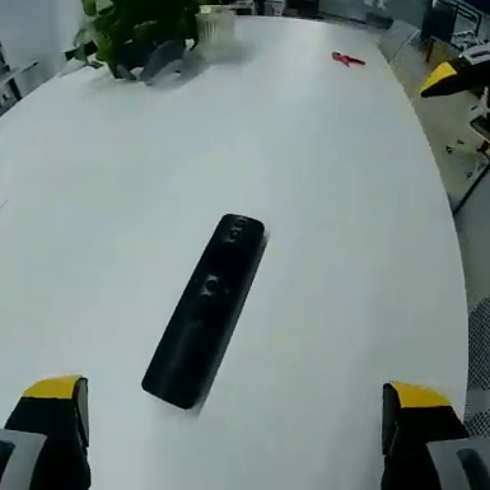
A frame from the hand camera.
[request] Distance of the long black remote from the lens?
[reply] Around 160 millimetres.
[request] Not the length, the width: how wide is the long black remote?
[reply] It measures about 41 millimetres.
